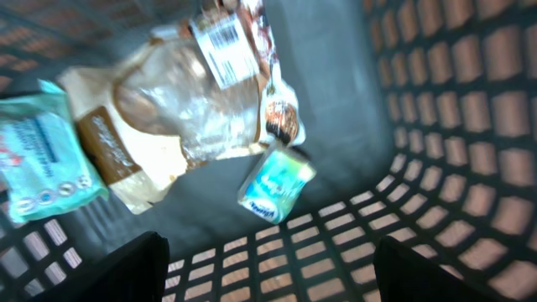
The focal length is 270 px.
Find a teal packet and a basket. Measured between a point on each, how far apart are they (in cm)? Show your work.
Teal packet: pixel (49, 173), depth ≈ 23.3 cm
Basket: pixel (409, 71), depth ≈ 22.2 cm
Offset across the image ≈ 31.6 cm
Depth offset = 23.3 - 22.2 = 1.1 cm
Straight-line distance = √(offset across the image² + depth offset²) = √(31.6² + 1.1²) = 31.6 cm
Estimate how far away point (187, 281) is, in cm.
25.9
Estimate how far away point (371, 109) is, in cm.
28.6
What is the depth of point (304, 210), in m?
0.297
